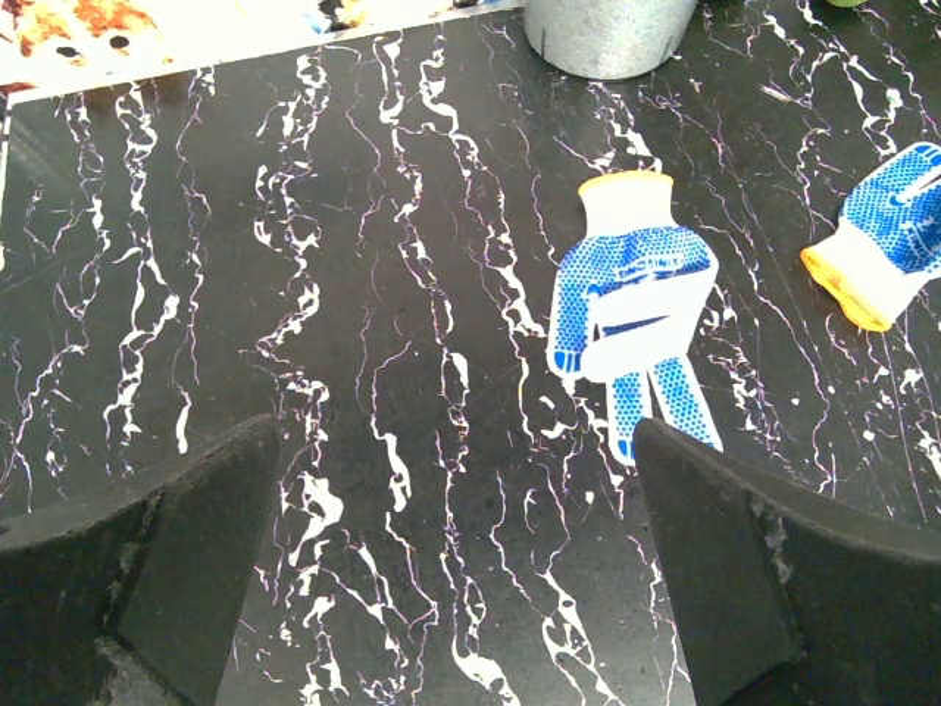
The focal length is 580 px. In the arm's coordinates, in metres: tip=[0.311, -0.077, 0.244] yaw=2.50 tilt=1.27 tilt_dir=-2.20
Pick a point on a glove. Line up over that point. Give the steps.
Glove: at (635, 283)
Going straight down, the gripper lands at: (467, 532)
Gap right in the picture ≈ 0.120 m
Gap up in the picture ≈ 0.169 m
Picture right, in the arm's axes = (cos(yaw), sin(yaw)) = (cos(2.50), sin(2.50)) = (-0.801, 0.598)
Picture up, in the arm's axes = (-sin(yaw), cos(yaw)) = (-0.598, -0.801)
Move = gap right · picture right + gap up · picture up = 0.120 · (-0.801, 0.598) + 0.169 · (-0.598, -0.801) = (-0.197, -0.064) m
Target = tip + move = (0.311, -0.077) + (-0.197, -0.064) = (0.114, -0.141) m
Length of the move = √((-0.197)² + (-0.064)²) = 0.207 m
Already lined up (within 0.02 m)? 0.207 ≥ 0.02, so no
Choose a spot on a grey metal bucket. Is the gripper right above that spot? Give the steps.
Grey metal bucket: at (606, 40)
Going straight down, the gripper lands at: (467, 532)
Gap right in the picture ≈ 0.110 m
Gap up in the picture ≈ 0.372 m
Picture right, in the arm's axes = (cos(yaw), sin(yaw)) = (cos(2.50), sin(2.50)) = (-0.801, 0.598)
Picture up, in the arm's axes = (-sin(yaw), cos(yaw)) = (-0.598, -0.801)
Move = gap right · picture right + gap up · picture up = 0.110 · (-0.801, 0.598) + 0.372 · (-0.598, -0.801) = (-0.311, -0.232) m
Target = tip + move = (0.311, -0.077) + (-0.311, -0.232) = (0.000, -0.309) m
Length of the move = √((-0.311)² + (-0.232)²) = 0.388 m
Lined up (within 0.02 m)? 0.388 ≥ 0.02, so no
